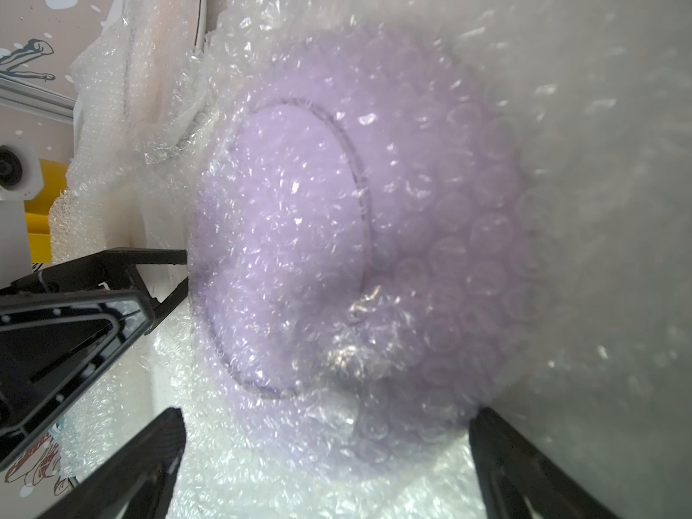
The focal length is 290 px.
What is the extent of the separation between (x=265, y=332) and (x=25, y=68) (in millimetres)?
814

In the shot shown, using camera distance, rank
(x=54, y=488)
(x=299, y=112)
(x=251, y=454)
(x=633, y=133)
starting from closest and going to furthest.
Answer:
(x=633, y=133)
(x=299, y=112)
(x=251, y=454)
(x=54, y=488)

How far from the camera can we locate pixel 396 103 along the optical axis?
3.99 inches

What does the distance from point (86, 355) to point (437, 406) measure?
14.4 cm

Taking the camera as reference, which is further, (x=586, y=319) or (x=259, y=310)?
(x=259, y=310)

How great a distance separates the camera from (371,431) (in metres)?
0.11

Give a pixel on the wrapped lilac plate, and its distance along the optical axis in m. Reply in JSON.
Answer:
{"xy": [318, 246], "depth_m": 0.111}

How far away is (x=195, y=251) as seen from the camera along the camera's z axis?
0.17m

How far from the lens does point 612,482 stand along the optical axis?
8.5cm

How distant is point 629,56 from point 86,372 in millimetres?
214

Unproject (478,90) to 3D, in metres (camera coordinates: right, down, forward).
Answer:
(0.043, -0.051, 0.098)

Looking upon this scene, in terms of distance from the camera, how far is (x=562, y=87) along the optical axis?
8.9 cm

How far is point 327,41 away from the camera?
11.8 centimetres

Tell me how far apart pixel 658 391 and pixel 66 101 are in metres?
0.95

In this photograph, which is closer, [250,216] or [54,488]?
[250,216]

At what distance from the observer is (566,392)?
90 millimetres

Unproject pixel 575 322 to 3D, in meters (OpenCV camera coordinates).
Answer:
(0.066, 0.017, 0.089)

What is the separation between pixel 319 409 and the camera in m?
0.12
